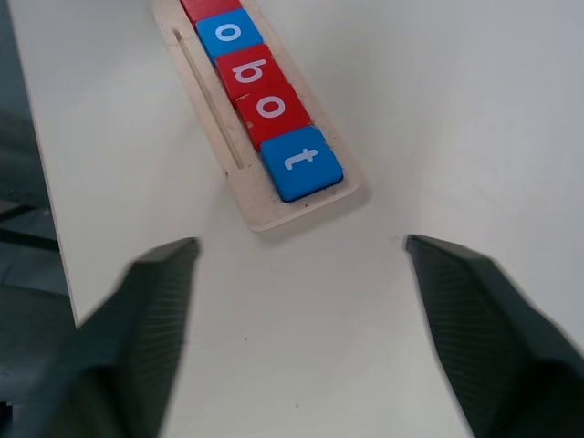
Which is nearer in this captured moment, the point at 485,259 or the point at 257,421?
the point at 485,259

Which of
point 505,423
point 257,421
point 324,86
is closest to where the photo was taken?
point 505,423

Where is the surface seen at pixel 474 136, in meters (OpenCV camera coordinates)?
(0.103, -0.045, 0.197)

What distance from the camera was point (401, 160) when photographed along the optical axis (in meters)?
0.191

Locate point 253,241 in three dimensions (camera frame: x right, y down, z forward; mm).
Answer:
(-17, 11, 183)

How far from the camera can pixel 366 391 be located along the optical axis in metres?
0.151

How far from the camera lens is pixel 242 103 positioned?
17.9 centimetres

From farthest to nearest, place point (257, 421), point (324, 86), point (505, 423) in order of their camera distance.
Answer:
point (324, 86) > point (257, 421) > point (505, 423)

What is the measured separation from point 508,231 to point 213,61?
17.9 cm

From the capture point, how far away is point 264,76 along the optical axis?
187 millimetres

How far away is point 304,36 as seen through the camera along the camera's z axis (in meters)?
0.227

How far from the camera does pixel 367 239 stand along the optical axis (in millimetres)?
179

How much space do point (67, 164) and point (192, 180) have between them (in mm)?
71

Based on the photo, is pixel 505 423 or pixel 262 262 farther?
pixel 262 262

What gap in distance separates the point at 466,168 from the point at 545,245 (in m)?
0.052

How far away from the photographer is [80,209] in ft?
0.616

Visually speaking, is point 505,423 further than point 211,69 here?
No

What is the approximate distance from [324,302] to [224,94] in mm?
118

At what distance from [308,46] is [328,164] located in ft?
0.336

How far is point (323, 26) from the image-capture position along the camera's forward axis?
231 millimetres

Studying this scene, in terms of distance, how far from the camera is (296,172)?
0.163 metres

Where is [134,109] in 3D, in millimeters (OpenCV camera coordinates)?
(-92, -66, 215)

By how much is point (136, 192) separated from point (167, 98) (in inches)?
2.60
